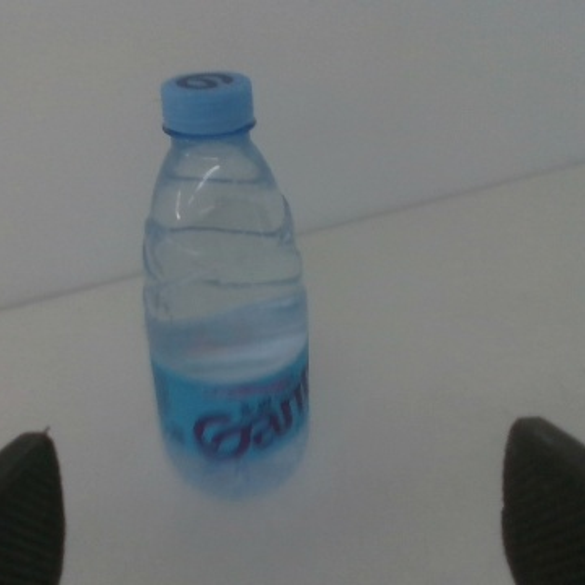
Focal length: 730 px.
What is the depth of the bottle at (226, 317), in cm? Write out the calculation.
Actual size: about 17.4 cm
Endpoints: (202, 73), (244, 496)
Size in pixels = sqrt((244 - 202)^2 + (496 - 73)^2) = 425 px
Depth = focal length * actual size / size in pixels = 730 * 17.4 / 425 = 29.9 cm
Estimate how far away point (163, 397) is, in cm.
30.3
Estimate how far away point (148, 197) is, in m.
0.471
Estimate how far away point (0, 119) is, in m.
0.413
